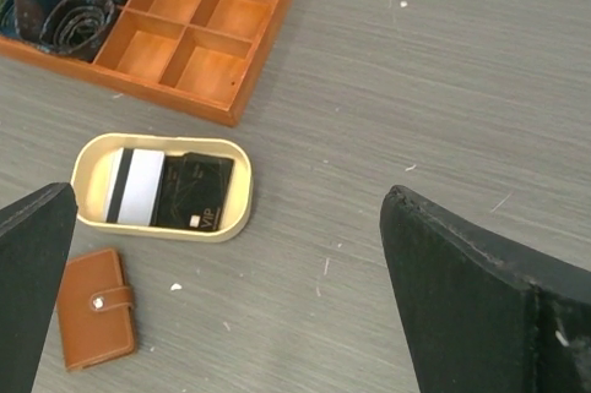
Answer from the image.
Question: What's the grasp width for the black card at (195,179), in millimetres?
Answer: 71 mm, roughly.

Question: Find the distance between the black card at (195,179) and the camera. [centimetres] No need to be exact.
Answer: 57 cm, roughly.

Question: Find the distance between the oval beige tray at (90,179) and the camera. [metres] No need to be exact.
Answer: Looks like 0.58 m.

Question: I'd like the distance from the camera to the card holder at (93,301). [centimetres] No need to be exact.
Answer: It's 52 cm away.

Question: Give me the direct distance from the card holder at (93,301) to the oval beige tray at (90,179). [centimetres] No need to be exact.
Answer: About 13 cm, straight-line.

